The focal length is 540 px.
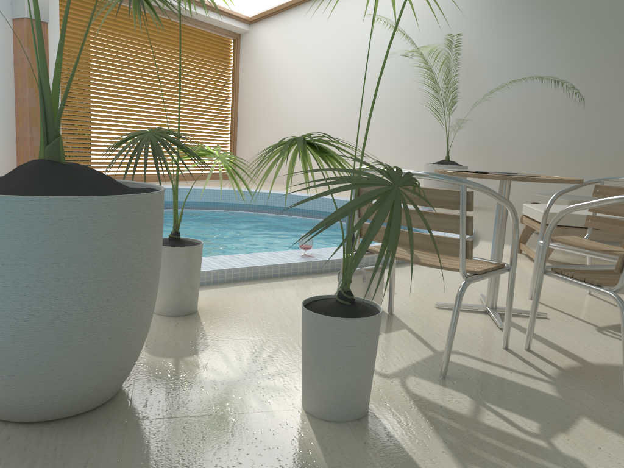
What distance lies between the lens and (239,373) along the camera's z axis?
6.22ft

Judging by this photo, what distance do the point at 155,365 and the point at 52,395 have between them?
502mm

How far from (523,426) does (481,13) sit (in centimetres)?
851

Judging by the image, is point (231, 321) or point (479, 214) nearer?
point (231, 321)

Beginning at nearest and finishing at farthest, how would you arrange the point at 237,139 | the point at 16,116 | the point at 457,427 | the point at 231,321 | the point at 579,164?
1. the point at 457,427
2. the point at 231,321
3. the point at 16,116
4. the point at 579,164
5. the point at 237,139

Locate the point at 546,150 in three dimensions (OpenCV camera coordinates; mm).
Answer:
(3677, -1315, 8480)

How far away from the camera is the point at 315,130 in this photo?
34.6ft

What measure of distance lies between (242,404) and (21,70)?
272 inches

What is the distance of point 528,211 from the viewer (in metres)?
4.37

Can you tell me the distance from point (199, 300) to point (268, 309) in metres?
0.37

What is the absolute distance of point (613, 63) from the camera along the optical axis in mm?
7898

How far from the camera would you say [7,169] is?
7160 millimetres

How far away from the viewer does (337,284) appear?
10.5 feet

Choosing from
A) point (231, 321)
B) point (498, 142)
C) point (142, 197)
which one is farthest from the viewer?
point (498, 142)

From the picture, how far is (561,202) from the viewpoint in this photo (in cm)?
540

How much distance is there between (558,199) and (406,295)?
3.17m

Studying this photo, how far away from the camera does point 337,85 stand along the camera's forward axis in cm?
1019

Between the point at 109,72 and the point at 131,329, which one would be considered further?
the point at 109,72

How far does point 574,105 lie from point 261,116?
585cm

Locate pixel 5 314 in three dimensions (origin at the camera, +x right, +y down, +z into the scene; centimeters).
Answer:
(-74, 19, 131)

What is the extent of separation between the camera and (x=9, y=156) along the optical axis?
7162 millimetres

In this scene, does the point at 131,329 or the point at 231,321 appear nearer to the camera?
the point at 131,329

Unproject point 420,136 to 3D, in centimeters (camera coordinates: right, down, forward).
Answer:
(191, -171, 949)
